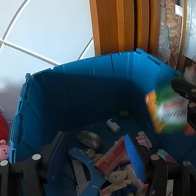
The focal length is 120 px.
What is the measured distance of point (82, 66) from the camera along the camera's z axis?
0.369 meters

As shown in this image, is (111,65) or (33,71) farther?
(33,71)

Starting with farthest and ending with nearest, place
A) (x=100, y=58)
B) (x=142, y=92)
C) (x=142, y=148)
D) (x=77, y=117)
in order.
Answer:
(x=77, y=117) → (x=142, y=92) → (x=100, y=58) → (x=142, y=148)

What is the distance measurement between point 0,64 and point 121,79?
553mm

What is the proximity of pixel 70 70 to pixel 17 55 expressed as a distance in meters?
0.313

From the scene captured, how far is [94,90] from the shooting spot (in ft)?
1.423

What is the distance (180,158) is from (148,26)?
70.2cm

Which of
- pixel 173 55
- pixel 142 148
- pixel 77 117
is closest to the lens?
pixel 142 148

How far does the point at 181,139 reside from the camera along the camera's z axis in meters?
0.264

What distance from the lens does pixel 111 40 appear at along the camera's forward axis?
1.823ft

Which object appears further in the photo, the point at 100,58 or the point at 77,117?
the point at 77,117

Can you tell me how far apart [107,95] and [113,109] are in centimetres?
8.7

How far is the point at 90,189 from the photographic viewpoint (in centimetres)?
23.5

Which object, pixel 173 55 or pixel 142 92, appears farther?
pixel 173 55

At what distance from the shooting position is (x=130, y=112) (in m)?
0.532

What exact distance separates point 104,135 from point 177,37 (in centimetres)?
96.4

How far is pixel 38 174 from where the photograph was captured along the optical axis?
0.055 metres

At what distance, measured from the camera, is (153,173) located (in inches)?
2.13

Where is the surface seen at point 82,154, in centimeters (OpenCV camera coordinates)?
(-5.3, 19.2, 36.6)

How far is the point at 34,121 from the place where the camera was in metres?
0.226

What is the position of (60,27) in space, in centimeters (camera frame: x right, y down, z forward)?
(-18.0, -34.4, 47.3)

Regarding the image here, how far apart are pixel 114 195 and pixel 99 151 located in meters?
0.199

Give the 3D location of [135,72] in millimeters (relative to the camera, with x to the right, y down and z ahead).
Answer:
(145, -101, 429)
